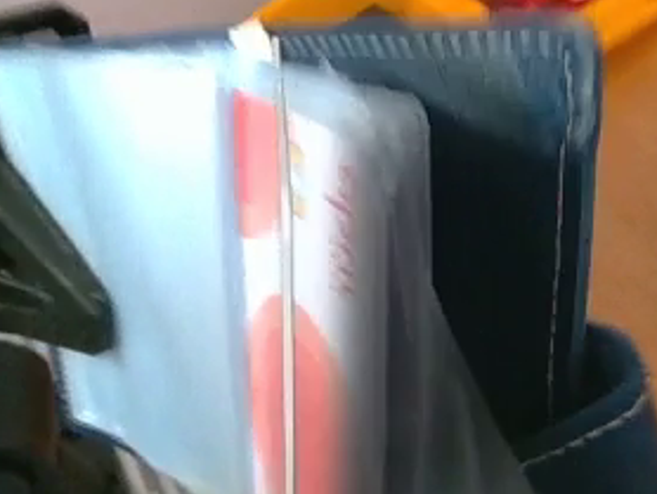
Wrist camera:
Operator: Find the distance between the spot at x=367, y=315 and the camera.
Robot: 136 mm
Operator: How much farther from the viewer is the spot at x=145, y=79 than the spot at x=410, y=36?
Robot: 36 mm
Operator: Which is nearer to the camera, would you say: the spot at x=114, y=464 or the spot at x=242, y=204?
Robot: the spot at x=242, y=204
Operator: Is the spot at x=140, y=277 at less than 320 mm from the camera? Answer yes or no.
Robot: yes
